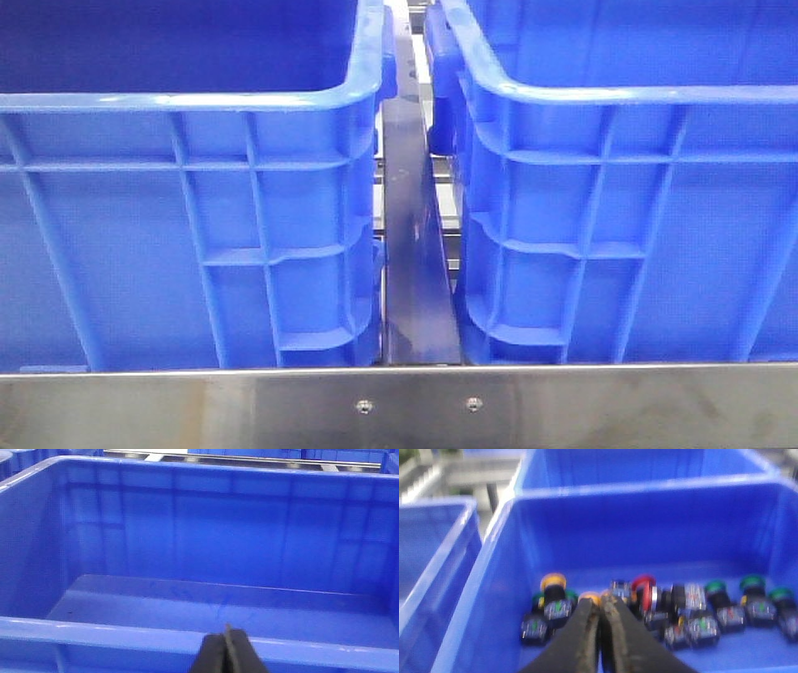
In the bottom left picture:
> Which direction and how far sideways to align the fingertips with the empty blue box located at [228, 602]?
right by 0.3 inches
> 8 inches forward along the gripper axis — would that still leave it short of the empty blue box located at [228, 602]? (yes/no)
yes
